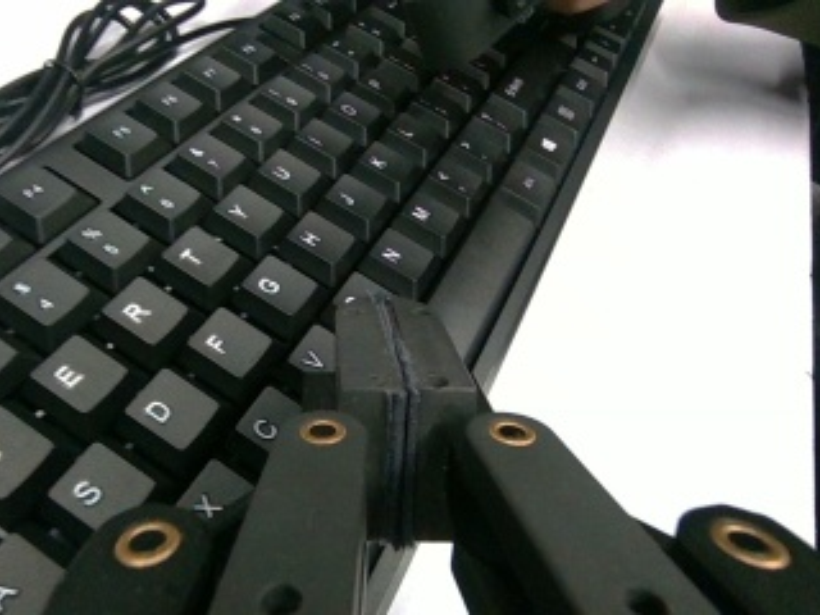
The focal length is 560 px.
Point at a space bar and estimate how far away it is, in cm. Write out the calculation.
Location: (470, 293)
Opposite edges: (452, 261), (505, 292)
Apparent size = √((505 − 452)² + (292 − 261)²) = 61 px
Physical size ≈ 1.6 cm
Depth = focal length × physical size ÷ apparent size = 560 × 1.6 ÷ 61 = 14.7 cm
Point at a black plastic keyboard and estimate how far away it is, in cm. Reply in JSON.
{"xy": [55, 360], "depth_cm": 11.0}
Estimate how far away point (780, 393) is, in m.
0.164
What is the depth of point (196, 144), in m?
0.151
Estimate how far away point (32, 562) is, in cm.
9.1
